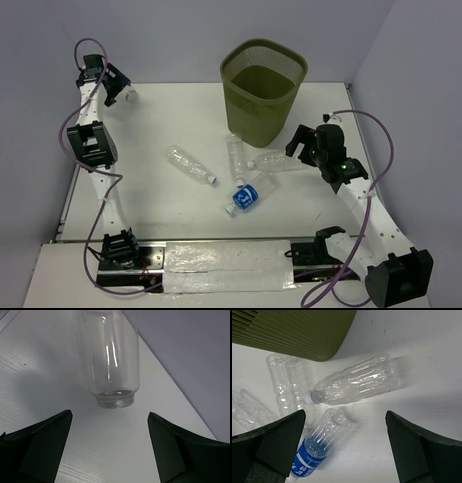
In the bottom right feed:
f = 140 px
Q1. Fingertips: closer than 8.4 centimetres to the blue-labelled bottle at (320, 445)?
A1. Nope

